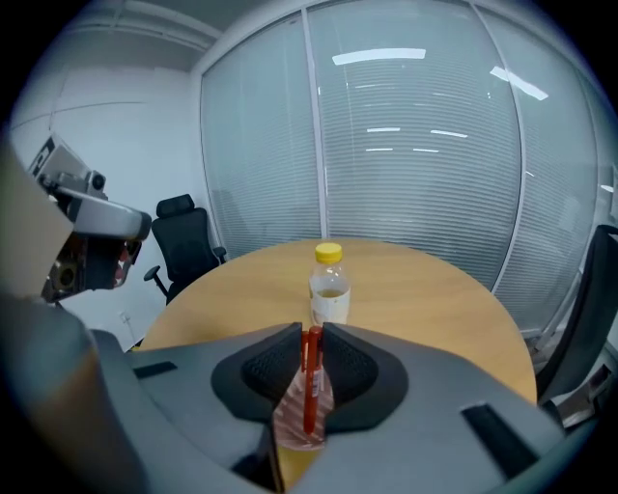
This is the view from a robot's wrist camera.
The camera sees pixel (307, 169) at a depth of 0.770 m.
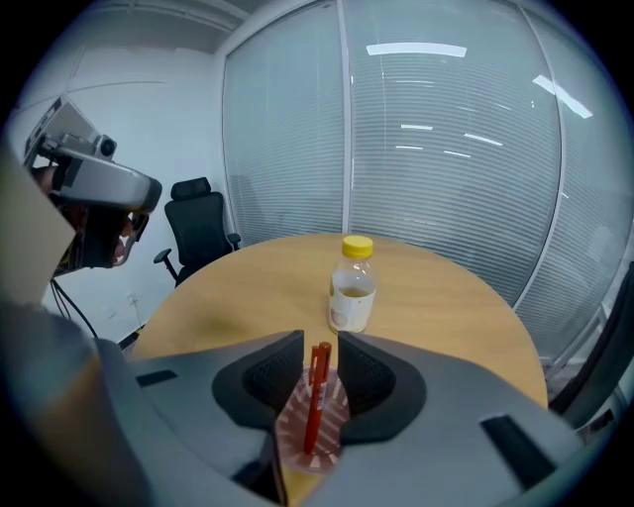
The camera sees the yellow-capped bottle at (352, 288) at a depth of 0.197 m.
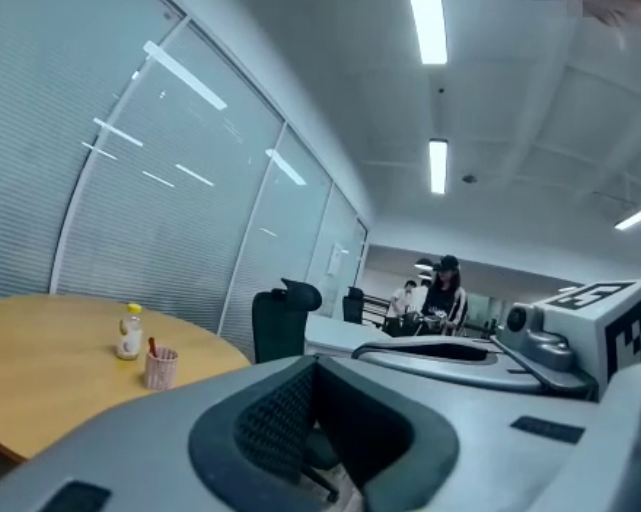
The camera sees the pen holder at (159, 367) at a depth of 0.465 m.
